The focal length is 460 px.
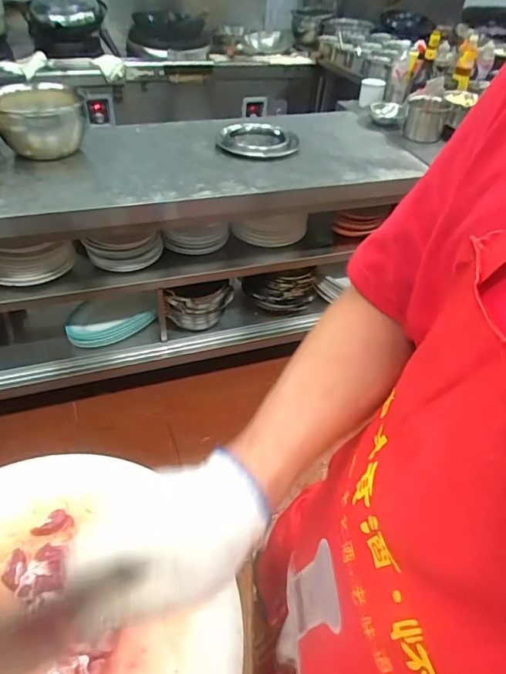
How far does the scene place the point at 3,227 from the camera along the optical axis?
116.1 cm

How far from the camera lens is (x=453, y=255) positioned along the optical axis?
27.2cm

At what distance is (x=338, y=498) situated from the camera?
1.131 ft

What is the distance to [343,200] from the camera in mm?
1446

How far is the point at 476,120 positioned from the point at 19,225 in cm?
115.7

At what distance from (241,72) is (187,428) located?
77.88 inches

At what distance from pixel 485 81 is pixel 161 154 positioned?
157.2 centimetres

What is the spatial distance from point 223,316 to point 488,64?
5.656ft

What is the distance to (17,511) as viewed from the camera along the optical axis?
0.547 m

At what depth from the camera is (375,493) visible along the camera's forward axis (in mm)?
289

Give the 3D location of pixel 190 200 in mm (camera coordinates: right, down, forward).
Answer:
(-169, -367, 1251)

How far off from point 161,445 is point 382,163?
49.14 inches

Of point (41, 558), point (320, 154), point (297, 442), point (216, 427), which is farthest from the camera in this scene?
point (216, 427)

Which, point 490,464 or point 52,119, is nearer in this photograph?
point 490,464

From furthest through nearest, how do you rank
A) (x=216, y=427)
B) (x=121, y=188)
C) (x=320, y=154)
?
(x=216, y=427) → (x=320, y=154) → (x=121, y=188)

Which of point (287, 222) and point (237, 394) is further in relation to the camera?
point (237, 394)

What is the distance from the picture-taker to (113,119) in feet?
8.101

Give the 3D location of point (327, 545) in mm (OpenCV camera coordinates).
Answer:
(55, 155, 346)

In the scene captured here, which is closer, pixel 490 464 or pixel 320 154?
pixel 490 464

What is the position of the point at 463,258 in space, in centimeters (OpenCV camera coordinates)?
(11.7, -4.3, 25.7)

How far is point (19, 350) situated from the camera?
156.0 cm

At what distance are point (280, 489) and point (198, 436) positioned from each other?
4.726ft

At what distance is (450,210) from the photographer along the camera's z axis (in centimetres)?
27.9
